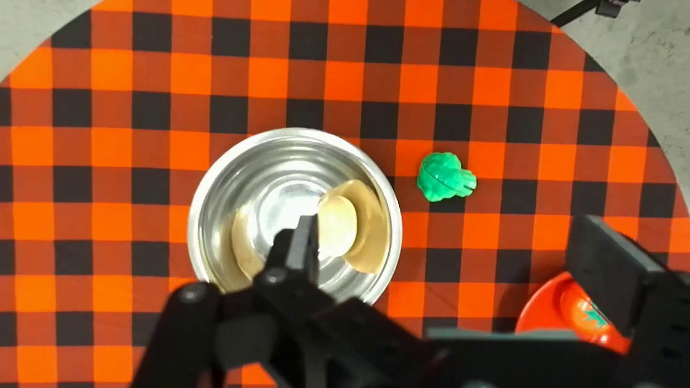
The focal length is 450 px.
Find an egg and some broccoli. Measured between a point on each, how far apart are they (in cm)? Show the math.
Egg: at (338, 227), depth ≈ 46.8 cm
Broccoli: at (445, 176), depth ≈ 47.3 cm
Offset across the image ≈ 12.3 cm
Depth offset = 47.3 - 46.8 = 0.5 cm
Straight-line distance = √(offset across the image² + depth offset²) = √(12.3² + 0.5²) = 12.3 cm
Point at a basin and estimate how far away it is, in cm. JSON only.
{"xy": [293, 134], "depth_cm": 43.0}
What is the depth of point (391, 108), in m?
0.505
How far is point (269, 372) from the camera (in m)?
0.116
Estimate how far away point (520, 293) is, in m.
0.532
